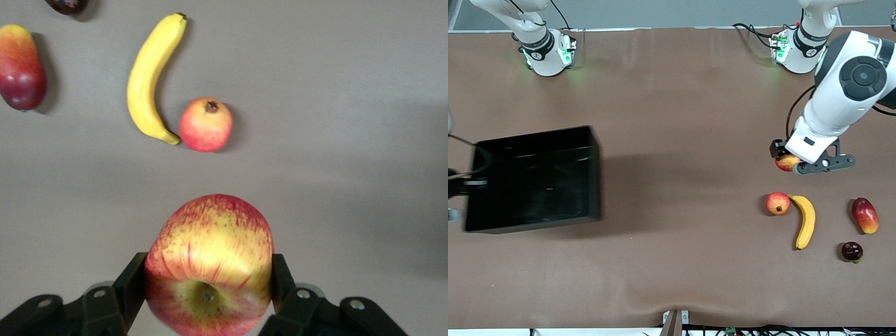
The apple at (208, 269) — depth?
roughly 12.4cm
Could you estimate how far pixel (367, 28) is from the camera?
roughly 39.7cm
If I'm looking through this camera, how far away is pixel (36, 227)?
roughly 49.1cm
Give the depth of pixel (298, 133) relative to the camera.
roughly 43.1cm
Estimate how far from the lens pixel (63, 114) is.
roughly 44.7cm
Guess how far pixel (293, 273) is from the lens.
roughly 48.0cm
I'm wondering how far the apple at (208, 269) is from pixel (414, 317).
roughly 54.6cm
